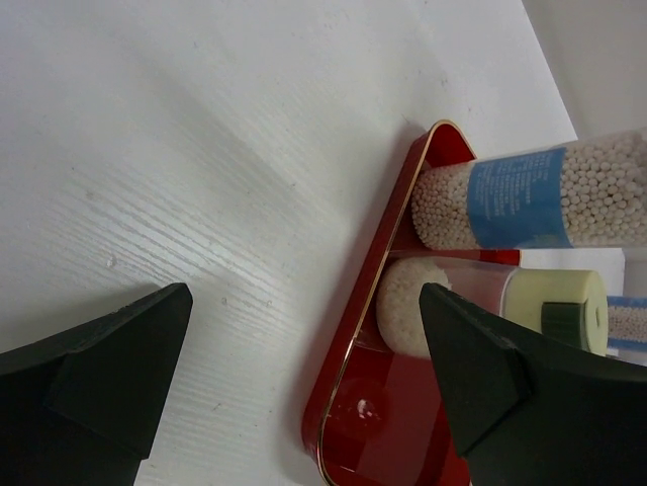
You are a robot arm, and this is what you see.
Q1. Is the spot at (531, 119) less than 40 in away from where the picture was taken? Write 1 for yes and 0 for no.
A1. 1

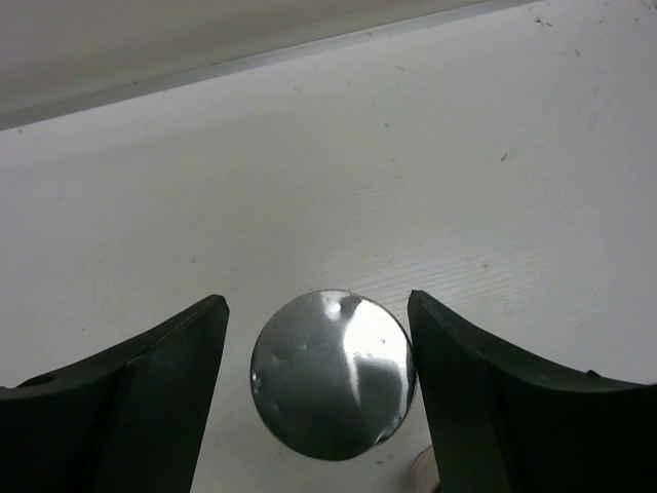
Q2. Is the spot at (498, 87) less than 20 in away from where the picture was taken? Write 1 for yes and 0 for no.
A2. 1

